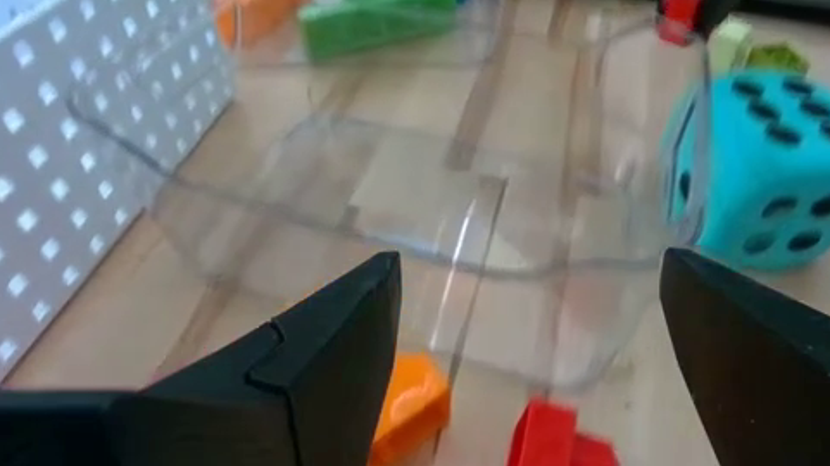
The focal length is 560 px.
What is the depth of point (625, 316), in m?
0.281
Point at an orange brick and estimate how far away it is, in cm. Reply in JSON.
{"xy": [416, 401], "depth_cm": 21.4}
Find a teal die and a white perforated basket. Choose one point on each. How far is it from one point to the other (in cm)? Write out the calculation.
Teal die: at (796, 161), depth: about 25.6 cm
White perforated basket: at (40, 14), depth: about 23.7 cm
Gap across the image: about 34.0 cm
Depth gap = 25.6 - 23.7 = 1.9 cm
Straight-line distance = sqrt(gap across the image^2 + depth gap^2) = sqrt(34.0^2 + 1.9^2) = 34.1 cm
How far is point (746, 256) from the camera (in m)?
0.297
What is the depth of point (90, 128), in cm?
27.0
